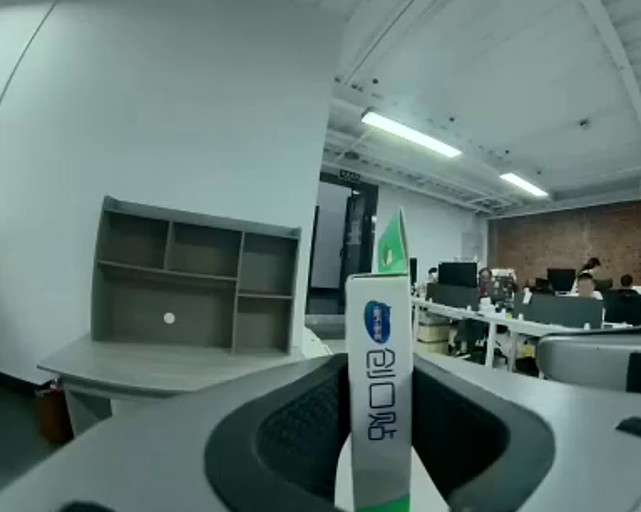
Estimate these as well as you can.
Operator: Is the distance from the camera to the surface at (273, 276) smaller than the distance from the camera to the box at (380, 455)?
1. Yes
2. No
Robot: 2
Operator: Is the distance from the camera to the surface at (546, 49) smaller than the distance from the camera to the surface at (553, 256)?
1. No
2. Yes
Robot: 2
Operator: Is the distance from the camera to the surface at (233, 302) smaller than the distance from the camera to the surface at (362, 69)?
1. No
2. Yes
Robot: 2
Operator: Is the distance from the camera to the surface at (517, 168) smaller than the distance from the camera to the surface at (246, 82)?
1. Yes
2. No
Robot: 2
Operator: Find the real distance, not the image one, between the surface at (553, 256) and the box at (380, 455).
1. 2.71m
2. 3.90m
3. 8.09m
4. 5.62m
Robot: 4
